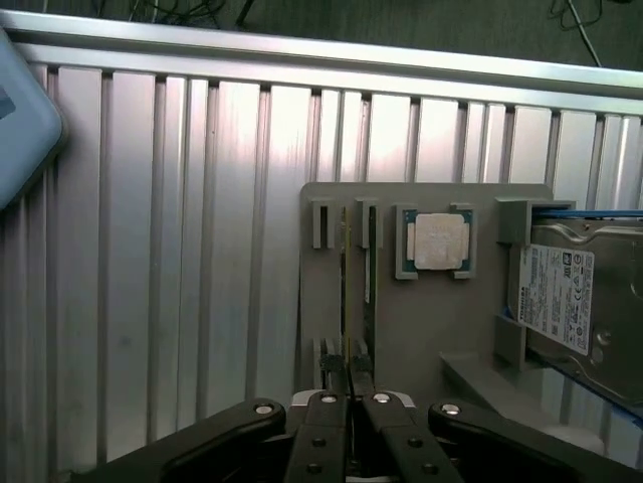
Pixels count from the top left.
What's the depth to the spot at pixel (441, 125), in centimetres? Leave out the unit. 32
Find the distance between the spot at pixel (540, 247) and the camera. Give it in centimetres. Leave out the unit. 28
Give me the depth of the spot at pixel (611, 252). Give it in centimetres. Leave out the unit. 21
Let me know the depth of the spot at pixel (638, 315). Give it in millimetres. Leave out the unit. 198
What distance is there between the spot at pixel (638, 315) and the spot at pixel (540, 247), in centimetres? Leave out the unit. 8
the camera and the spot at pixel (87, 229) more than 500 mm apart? no
